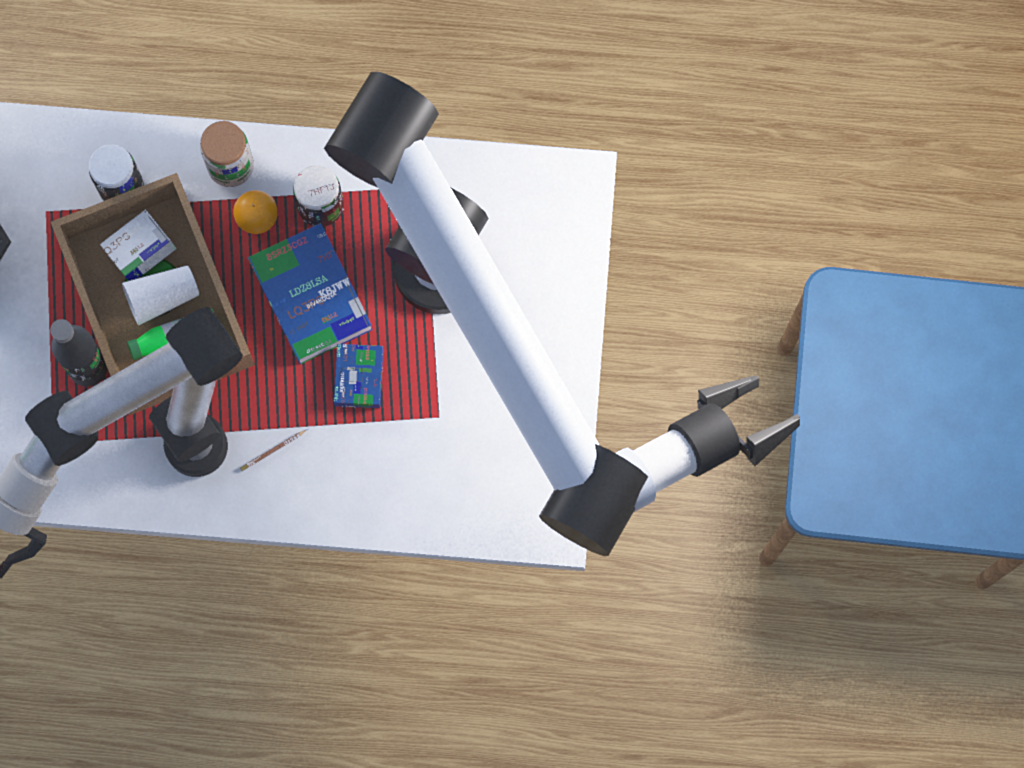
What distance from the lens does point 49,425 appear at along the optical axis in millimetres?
3322

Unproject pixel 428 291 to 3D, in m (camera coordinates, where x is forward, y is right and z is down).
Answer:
(3.662, -0.124, -0.138)

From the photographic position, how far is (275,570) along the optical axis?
4300 millimetres

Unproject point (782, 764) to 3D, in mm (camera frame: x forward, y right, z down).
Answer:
(4233, 466, 656)

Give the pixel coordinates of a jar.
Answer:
(114, 171)

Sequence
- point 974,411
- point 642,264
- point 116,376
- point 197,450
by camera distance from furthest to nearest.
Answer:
point 642,264
point 974,411
point 197,450
point 116,376

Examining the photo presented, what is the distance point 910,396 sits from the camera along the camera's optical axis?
3.906m

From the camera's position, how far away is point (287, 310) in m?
3.659

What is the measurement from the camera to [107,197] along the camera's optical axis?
12.040 ft

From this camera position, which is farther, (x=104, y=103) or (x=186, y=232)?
(x=104, y=103)

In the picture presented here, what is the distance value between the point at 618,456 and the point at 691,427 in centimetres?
12.3

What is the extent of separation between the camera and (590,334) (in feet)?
12.093

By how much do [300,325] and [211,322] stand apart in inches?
18.62

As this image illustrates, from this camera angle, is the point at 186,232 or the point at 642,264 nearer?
the point at 186,232

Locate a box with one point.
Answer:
(138, 246)

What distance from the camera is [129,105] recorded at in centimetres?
448.6

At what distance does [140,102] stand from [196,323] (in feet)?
4.616

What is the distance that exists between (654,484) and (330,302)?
2.206 feet

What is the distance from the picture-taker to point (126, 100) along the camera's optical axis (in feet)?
14.724
